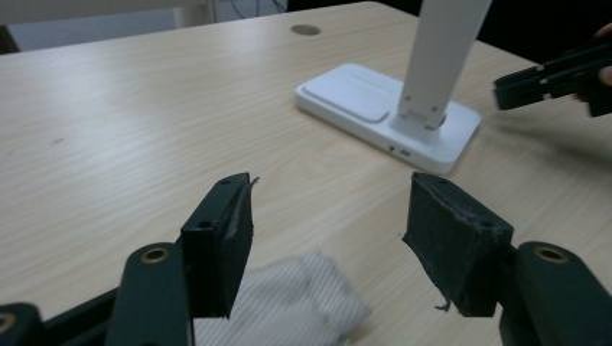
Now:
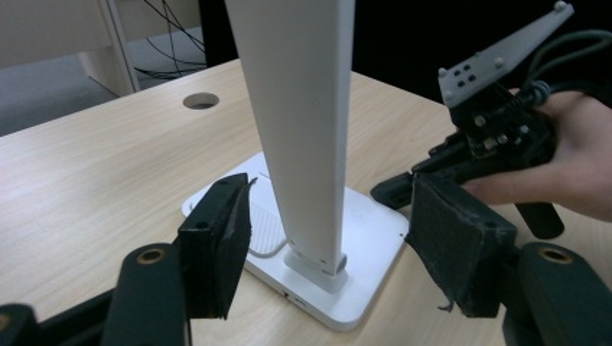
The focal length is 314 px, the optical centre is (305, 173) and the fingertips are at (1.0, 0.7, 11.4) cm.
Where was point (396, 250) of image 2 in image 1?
[475, 126]
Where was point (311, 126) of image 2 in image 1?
out of view
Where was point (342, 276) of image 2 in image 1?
[438, 133]
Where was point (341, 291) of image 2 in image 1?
[437, 143]
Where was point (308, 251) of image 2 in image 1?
[417, 107]
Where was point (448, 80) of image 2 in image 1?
out of view
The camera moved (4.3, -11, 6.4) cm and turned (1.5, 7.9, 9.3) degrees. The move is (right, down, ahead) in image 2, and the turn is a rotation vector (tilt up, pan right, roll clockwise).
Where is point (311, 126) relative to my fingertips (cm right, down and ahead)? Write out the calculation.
Same point in image 1: out of view, so can't triangulate
Depth ~ 11.9 cm
Right of the camera = (x - centre x) * depth / focal length = (311 - 305) * 11.9 / 314 = 0.2 cm
Down from the camera = (y - centre y) * depth / focal length = (126 - 173) * 11.9 / 314 = -1.8 cm
Offset = (right, down, depth) - fingertips = (0.2, -1.8, 11.9) - (1.0, 0.7, 11.4) = (-0.8, -2.5, 0.5) cm
Between the fingers? no
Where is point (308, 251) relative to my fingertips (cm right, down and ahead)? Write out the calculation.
Same point in image 1: (417, 107)
Lens distortion: small
Without the rotation = (417, 107) rotated by (-1.5, -7.9, -9.3) degrees = (359, 105)
Parallax in y = 105 - 251 = -146 px
Pixels from centre = 105 - 173 = -68 px
Depth = (focal length * move down - pixels from centre * move ahead) / parallax = (314 * (-11) - (-68) * 6.4) / (-146) = (-3454 - (-435.2)) / (-146) = -3018.8 / (-146) = 20.7 cm
Right of the camera = (x - centre x) * depth / focal length = (308 - 305) * 20.7 / 314 = 0.2 cm
Down from the camera = (y - centre y) * depth / focal length = (251 - 173) * 20.7 / 314 = 5.1 cm
Offset = (right, down, depth) - fingertips = (0.2, 5.1, 20.7) - (1.0, 0.7, 11.4) = (-0.8, 4.4, 9.3) cm
Between the fingers? no
